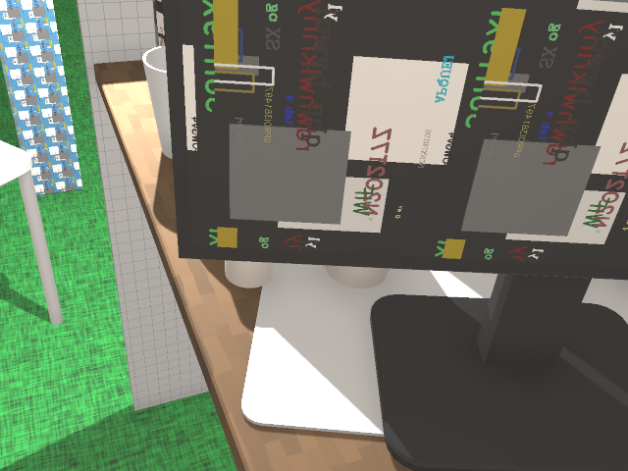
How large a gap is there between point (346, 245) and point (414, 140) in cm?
8.3

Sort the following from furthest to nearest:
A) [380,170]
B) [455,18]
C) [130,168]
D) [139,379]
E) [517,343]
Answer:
[139,379], [130,168], [517,343], [380,170], [455,18]

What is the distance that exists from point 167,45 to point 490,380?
12.92 inches

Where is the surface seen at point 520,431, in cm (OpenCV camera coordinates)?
(14.3, 13.5, 44.7)

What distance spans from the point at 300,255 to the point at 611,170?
7.69 inches

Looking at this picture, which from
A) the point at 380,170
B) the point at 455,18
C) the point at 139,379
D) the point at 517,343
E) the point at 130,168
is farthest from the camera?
the point at 139,379

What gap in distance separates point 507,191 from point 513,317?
0.117 m

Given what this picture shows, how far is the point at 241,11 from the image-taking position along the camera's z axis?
325mm

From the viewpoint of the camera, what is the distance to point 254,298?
1.823ft

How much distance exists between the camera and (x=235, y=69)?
1.125ft

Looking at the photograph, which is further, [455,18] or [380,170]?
[380,170]

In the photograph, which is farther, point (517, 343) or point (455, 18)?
point (517, 343)

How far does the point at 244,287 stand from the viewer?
0.559 metres

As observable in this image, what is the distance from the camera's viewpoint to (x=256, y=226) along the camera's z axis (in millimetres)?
403

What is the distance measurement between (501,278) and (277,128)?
0.207 m

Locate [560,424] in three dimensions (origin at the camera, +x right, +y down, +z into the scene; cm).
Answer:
(17.4, 13.3, 45.4)

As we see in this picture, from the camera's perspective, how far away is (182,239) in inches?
16.11

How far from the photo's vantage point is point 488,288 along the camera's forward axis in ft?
1.919

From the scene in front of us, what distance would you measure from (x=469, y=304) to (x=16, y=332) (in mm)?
1325

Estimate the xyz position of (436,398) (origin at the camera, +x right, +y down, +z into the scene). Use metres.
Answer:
(0.088, 0.118, 0.464)

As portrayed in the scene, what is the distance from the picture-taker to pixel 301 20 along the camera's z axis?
32.8 cm

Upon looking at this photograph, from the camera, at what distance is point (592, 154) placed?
37.6 centimetres
